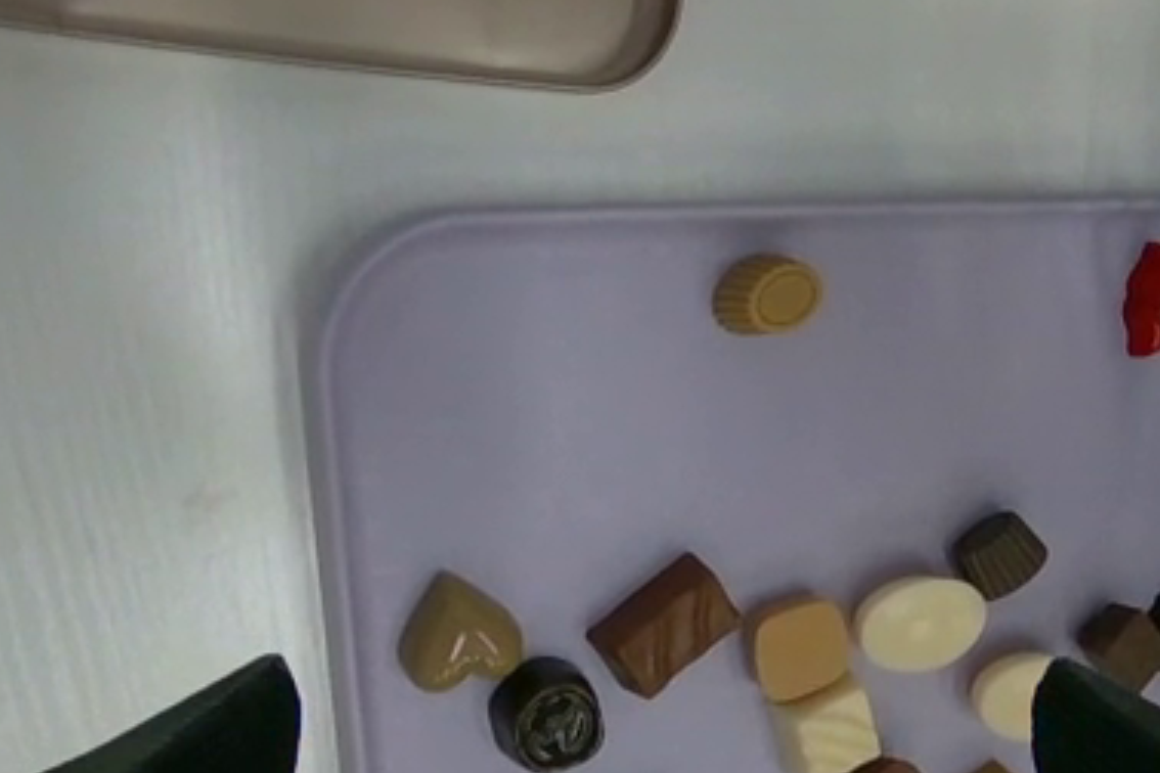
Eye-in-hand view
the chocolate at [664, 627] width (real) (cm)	2.3
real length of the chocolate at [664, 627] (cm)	3.5
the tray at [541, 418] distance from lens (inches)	11.5
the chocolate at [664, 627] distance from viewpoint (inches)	11.9
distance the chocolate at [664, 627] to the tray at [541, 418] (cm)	6.0
